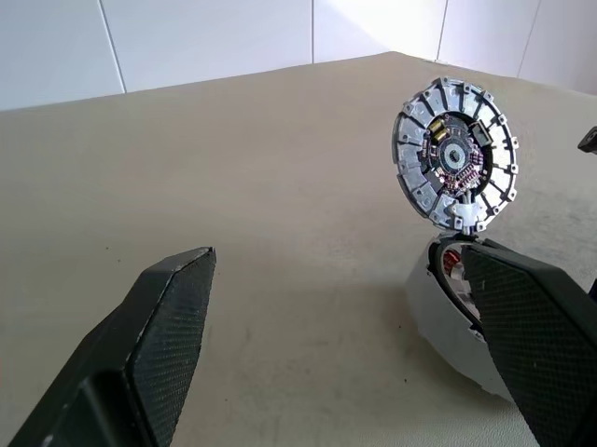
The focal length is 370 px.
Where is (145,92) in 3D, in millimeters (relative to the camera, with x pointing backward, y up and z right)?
(-619, 226, -260)

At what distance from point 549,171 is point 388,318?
265 millimetres

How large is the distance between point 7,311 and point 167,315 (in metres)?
0.205

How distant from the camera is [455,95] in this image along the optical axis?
0.176m

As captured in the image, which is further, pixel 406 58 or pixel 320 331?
pixel 406 58

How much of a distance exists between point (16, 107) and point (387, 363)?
0.667 metres

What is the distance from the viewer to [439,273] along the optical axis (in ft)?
0.556

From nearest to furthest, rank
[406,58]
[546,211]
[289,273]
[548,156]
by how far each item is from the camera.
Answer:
1. [289,273]
2. [546,211]
3. [548,156]
4. [406,58]

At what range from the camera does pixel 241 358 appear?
0.188 m

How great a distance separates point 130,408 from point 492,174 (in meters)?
0.182

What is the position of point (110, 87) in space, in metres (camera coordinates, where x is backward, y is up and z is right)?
(-0.618, 0.236, -0.320)

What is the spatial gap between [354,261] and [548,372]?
0.181 metres

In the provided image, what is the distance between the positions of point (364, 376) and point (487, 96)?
150mm

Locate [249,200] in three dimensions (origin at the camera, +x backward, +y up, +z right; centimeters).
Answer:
(-31.6, 2.2, -4.3)

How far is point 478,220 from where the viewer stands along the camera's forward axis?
0.182 metres

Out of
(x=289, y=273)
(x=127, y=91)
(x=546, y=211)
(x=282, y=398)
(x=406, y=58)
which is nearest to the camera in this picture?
(x=282, y=398)

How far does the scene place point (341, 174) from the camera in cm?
35.3

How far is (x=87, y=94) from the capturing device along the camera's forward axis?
0.606 meters

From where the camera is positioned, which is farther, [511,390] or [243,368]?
[243,368]

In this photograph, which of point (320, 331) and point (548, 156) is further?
point (548, 156)

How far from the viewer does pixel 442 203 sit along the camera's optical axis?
0.178 meters

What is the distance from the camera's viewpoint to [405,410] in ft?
0.540

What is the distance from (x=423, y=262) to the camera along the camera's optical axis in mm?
184
